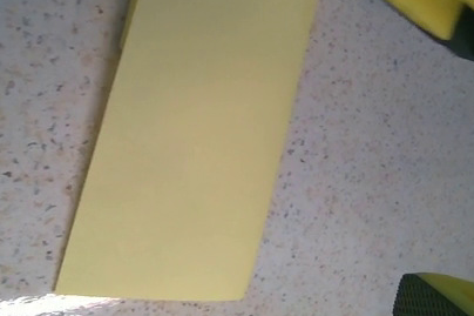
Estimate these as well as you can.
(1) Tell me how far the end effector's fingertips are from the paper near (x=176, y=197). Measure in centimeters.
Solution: approx. 10.7 cm
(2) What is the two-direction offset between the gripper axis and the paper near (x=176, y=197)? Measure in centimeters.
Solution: 0.8 cm to the left / 4.7 cm down
